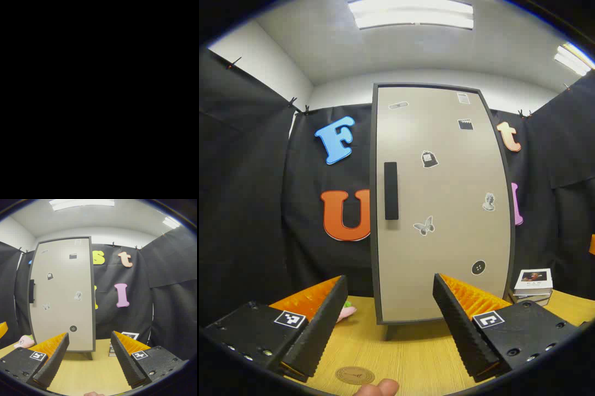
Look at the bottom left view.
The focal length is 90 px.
true distance the shut cabinet door at (x=62, y=294) to the upright handle at (x=31, y=291) - 19.9 centimetres
estimated depth of the shut cabinet door at (x=62, y=294) - 43.0 centimetres
sensor-to-upright handle at (x=31, y=291) distance - 39.3 centimetres
straight-line distance the spot at (x=83, y=345) to the spot at (x=117, y=348) - 41.2 centimetres
